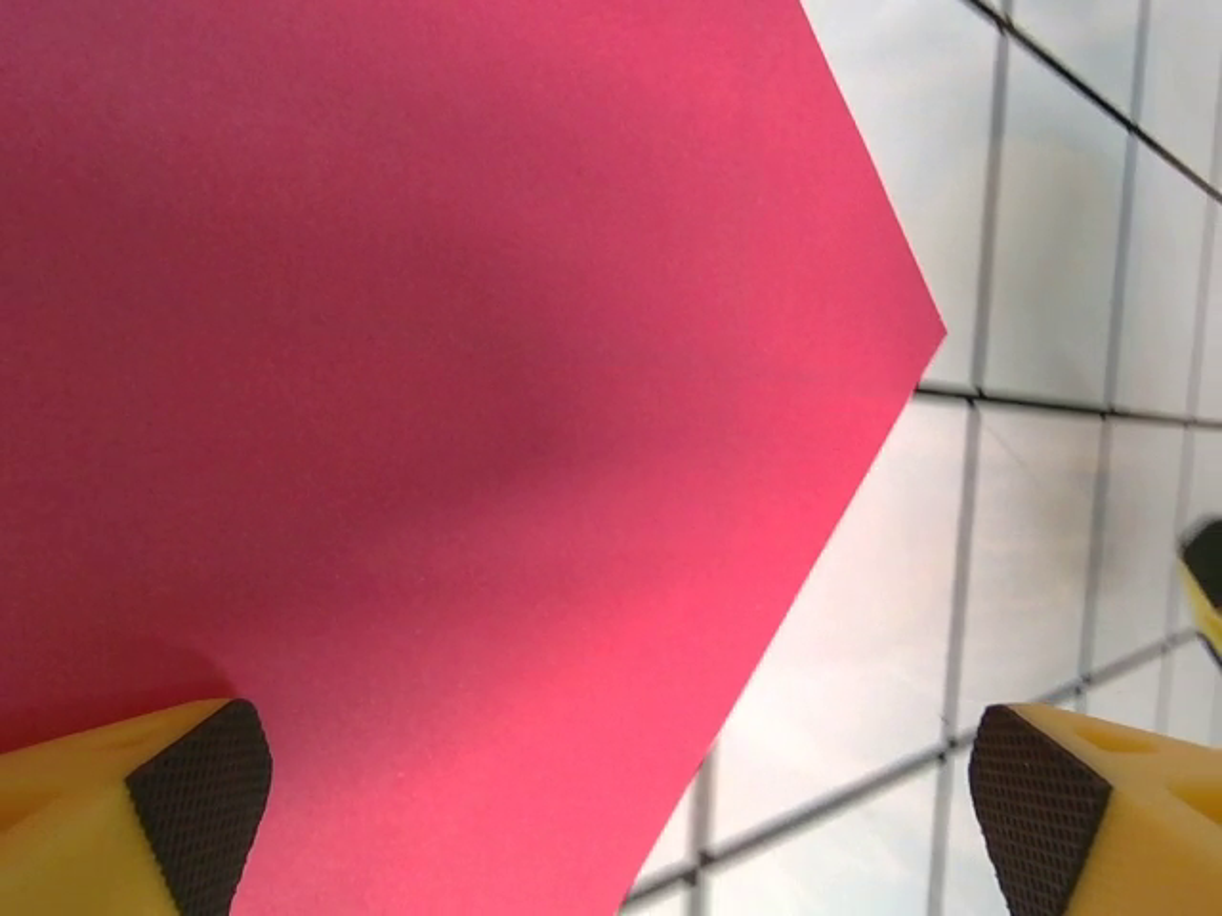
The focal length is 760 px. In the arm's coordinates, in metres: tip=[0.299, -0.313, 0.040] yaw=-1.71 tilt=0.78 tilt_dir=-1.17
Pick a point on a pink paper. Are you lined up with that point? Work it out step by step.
Pink paper: at (464, 352)
Where the gripper would land if lowered vertically: (486, 668)
Gap right in the picture ≈ -0.004 m
Gap up in the picture ≈ 0.049 m
Picture right, in the arm's axes = (cos(yaw), sin(yaw)) = (cos(-1.71), sin(-1.71)) = (-0.139, -0.990)
Picture up, in the arm's axes = (-sin(yaw), cos(yaw)) = (0.990, -0.139)
Move = gap right · picture right + gap up · picture up = -0.004 · (-0.139, -0.990) + 0.049 · (0.990, -0.139) = (0.049, -0.003) m
Target = tip + move = (0.299, -0.313) + (0.049, -0.003) = (0.348, -0.316) m
Length of the move = √(0.049² + (-0.003)²) = 0.049 m
Lined up (within 0.02 m)? 0.049 ≥ 0.02, so no
